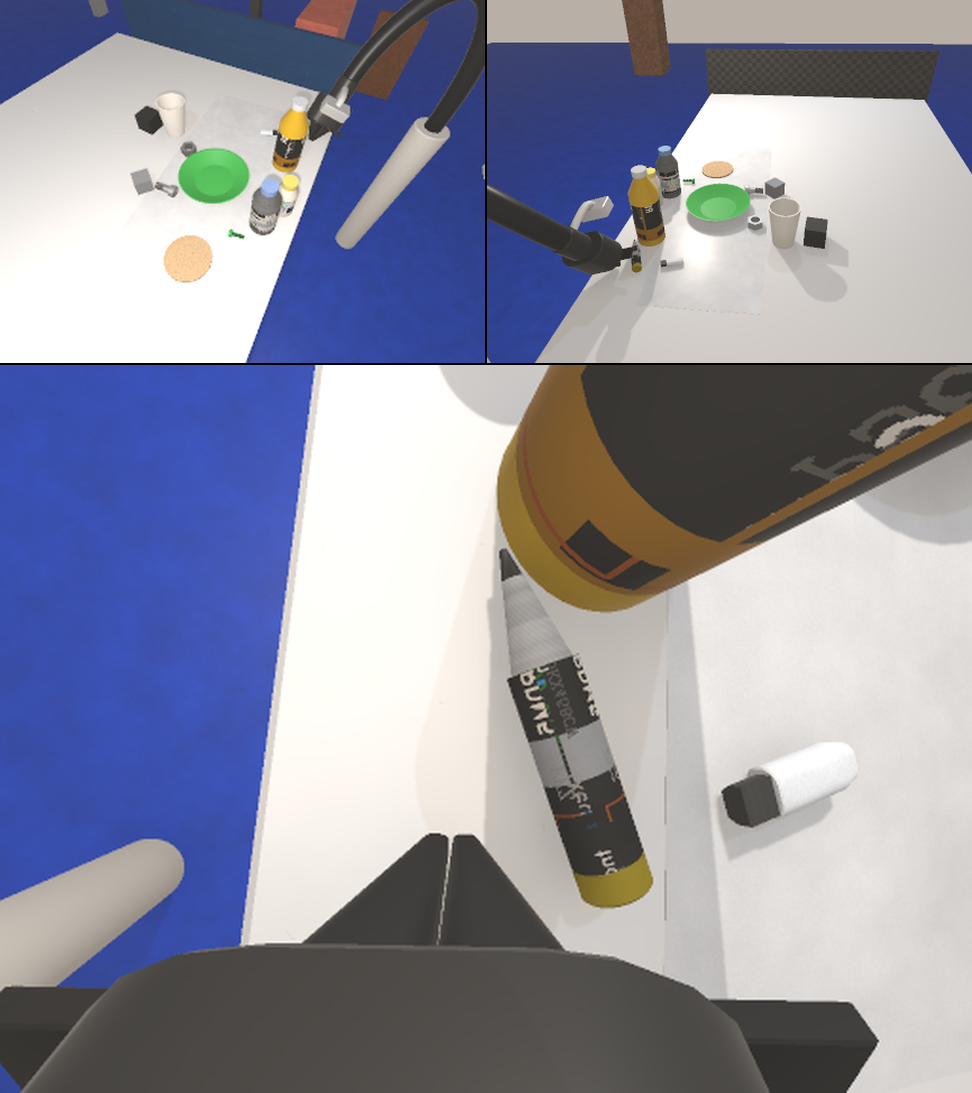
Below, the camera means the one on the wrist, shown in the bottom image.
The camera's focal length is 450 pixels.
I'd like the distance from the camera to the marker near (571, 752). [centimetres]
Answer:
Approximately 10.6 centimetres
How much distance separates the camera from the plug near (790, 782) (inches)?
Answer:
Approximately 5.2 inches
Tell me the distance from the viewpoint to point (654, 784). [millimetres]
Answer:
Approximately 133 millimetres
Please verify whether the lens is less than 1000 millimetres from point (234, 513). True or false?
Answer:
True
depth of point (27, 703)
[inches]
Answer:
Approximately 24.1 inches
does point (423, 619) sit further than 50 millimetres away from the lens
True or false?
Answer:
True
